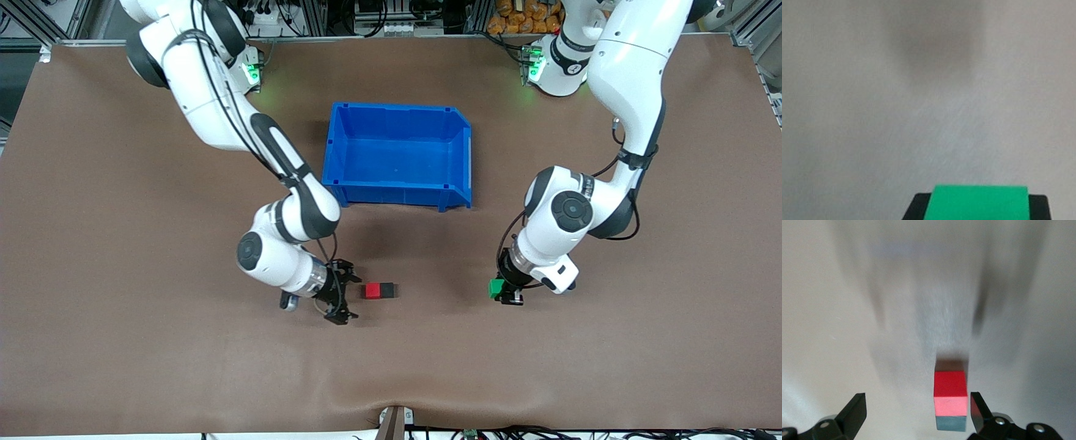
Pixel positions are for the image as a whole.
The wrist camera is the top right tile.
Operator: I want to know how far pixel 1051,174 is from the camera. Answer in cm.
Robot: 26.4cm.
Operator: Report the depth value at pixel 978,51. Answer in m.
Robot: Around 0.234m.
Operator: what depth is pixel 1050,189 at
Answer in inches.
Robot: Depth: 10.5in.
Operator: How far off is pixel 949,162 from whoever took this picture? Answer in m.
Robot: Depth: 0.257m.
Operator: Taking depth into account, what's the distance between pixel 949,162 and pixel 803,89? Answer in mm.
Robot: It's about 93mm.
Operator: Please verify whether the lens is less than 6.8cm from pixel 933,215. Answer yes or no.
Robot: No.
